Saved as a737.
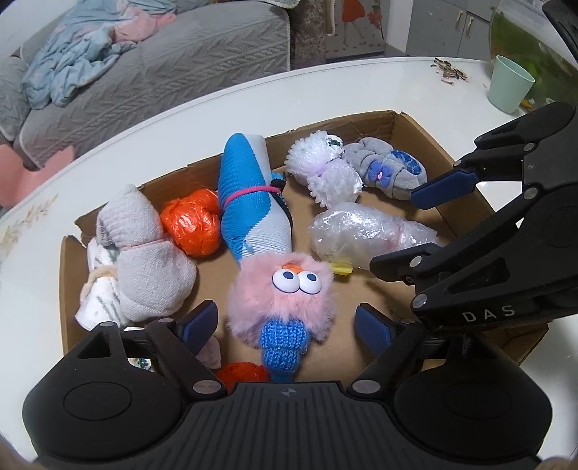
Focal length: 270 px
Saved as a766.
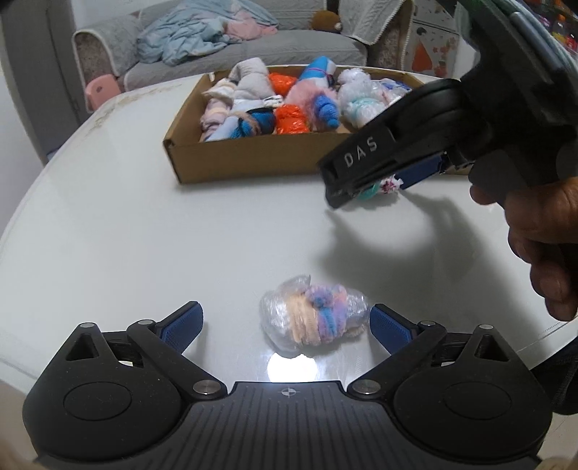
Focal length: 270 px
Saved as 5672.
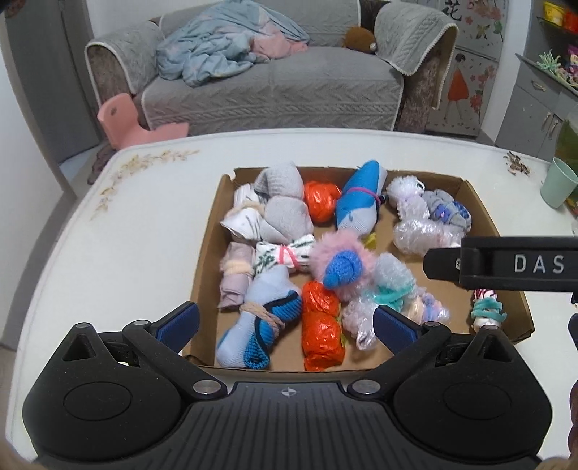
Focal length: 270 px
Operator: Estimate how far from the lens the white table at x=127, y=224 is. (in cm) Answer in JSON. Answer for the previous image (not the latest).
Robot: {"value_cm": 21.7}
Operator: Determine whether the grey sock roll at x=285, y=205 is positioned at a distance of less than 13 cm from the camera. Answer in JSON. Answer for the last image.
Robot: {"value": false}
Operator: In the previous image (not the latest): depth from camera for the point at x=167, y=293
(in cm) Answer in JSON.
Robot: {"value_cm": 17.4}
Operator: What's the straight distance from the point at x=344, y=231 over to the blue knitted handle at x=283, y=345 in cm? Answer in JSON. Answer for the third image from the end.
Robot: {"value_cm": 8.0}
